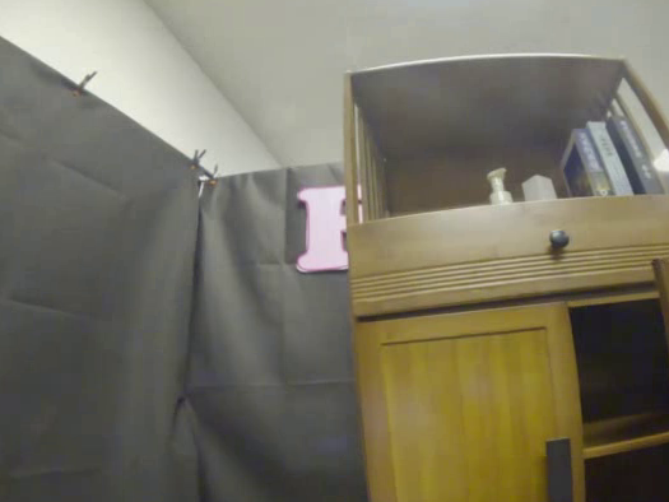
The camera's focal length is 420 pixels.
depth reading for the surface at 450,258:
51.6 centimeters.
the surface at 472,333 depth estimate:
45.3 centimeters.
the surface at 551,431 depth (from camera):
37.0 centimeters.
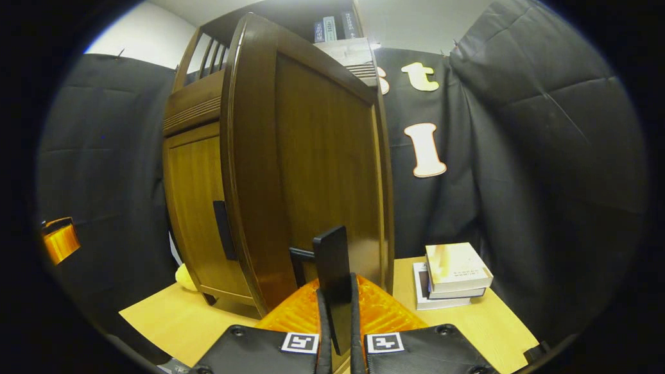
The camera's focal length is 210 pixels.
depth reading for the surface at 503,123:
59.9 centimeters.
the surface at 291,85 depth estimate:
15.4 centimeters.
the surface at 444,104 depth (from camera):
98.3 centimeters.
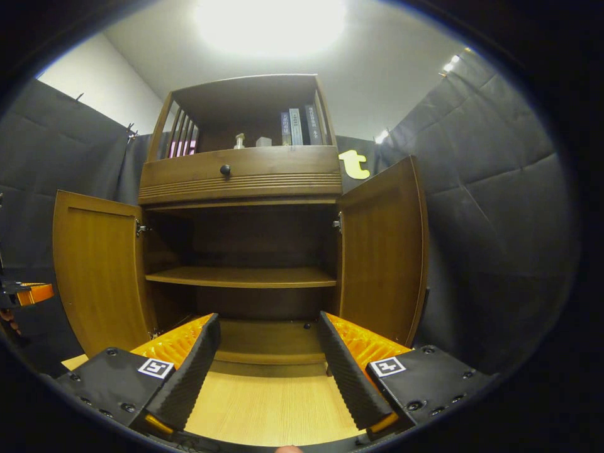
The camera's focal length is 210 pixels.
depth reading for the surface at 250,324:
69.0 centimeters.
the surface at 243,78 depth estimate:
54.5 centimeters.
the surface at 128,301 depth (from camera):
34.1 centimeters.
